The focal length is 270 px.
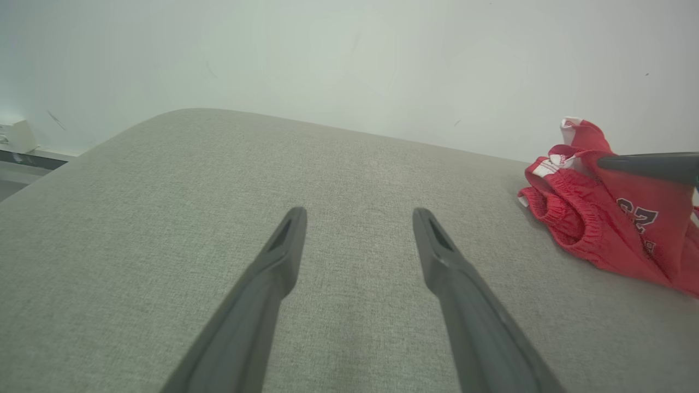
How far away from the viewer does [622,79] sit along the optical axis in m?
0.57

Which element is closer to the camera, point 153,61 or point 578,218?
point 578,218

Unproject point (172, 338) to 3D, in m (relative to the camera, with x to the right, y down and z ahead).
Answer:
(-0.113, 0.083, 0.163)

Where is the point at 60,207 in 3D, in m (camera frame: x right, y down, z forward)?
(-0.266, 0.001, 0.228)

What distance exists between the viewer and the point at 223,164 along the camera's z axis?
30.7cm

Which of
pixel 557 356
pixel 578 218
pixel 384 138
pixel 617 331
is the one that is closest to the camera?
pixel 557 356

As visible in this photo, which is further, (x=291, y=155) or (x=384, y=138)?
(x=384, y=138)

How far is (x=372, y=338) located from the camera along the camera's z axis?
180 mm

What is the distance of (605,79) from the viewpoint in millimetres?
571

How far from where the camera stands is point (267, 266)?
7.8cm

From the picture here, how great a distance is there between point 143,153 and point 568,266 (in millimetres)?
483

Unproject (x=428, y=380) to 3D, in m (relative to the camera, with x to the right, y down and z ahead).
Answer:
(0.049, 0.111, 0.167)

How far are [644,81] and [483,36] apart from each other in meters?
0.40

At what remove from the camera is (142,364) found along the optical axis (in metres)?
0.15

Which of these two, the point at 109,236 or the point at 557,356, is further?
the point at 109,236

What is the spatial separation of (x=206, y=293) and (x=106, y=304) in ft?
0.21

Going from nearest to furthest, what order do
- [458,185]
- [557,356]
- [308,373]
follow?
[308,373] < [557,356] < [458,185]

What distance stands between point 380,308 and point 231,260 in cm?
12.1

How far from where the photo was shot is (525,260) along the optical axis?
0.819 ft

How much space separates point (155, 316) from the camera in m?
0.17

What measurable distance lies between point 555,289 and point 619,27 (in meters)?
0.65

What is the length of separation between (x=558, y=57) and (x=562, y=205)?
1.582ft

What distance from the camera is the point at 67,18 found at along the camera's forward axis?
0.55 meters
